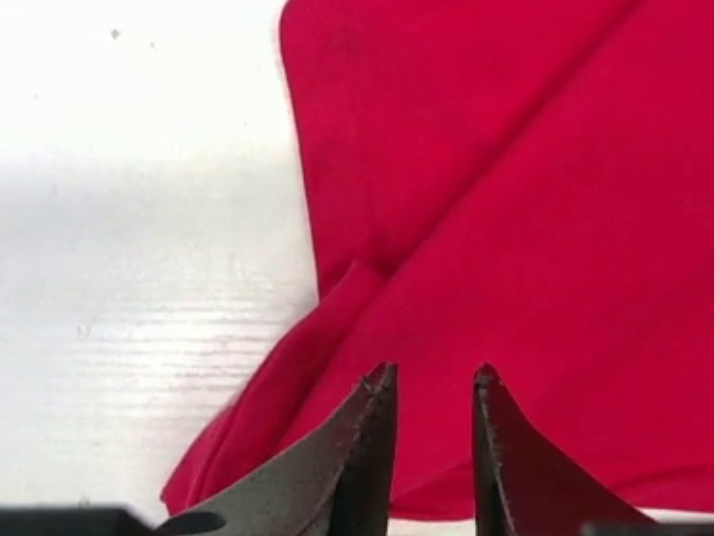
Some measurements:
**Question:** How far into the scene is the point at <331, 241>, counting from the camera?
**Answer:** 23.8 cm

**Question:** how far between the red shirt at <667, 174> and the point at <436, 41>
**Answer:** 8.0 cm

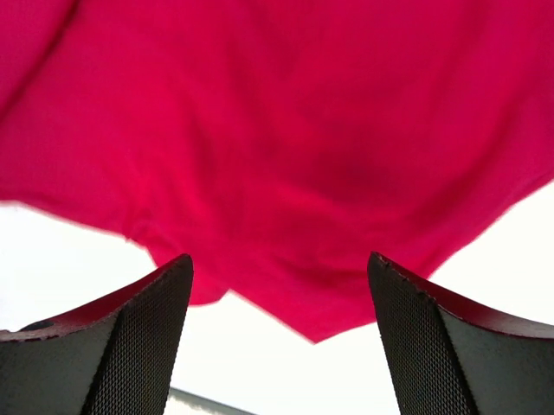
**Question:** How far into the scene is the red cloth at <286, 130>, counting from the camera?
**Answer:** 19.0 cm

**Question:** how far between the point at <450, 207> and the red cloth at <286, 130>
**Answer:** 10.2 cm

